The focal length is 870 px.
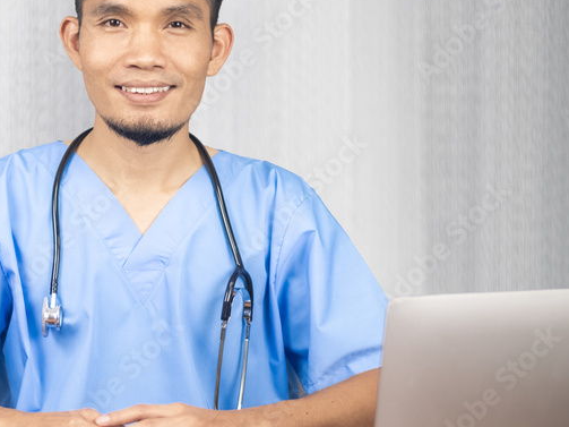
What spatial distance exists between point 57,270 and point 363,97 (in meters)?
1.18

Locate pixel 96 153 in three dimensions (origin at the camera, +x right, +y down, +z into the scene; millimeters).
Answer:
(-342, -110, 1564)

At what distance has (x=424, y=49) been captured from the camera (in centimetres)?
236

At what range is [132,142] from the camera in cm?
154

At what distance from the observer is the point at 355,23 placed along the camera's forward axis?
91.7 inches

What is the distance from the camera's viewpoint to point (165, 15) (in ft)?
4.98

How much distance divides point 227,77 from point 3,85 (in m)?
0.57

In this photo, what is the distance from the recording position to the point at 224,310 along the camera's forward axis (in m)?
1.41

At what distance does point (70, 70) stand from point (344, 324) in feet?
3.68

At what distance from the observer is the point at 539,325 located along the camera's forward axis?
3.09 ft

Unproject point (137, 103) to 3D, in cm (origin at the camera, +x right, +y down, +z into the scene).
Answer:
(-26, -19, 150)

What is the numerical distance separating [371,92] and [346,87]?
0.07 m

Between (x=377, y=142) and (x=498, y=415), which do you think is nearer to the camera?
(x=498, y=415)

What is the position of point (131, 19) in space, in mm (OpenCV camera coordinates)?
(-266, -338, 1508)

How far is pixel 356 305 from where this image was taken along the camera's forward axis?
1484 millimetres

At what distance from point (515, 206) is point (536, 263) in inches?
6.5

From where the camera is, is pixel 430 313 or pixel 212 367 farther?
pixel 212 367

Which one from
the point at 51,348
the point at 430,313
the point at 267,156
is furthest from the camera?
the point at 267,156

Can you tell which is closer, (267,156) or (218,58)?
(218,58)

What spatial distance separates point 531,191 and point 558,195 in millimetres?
73

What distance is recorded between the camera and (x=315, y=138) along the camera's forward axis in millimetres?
2321

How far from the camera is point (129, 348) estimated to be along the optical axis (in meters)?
1.48

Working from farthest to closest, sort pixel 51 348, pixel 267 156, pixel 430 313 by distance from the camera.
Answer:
pixel 267 156 > pixel 51 348 > pixel 430 313
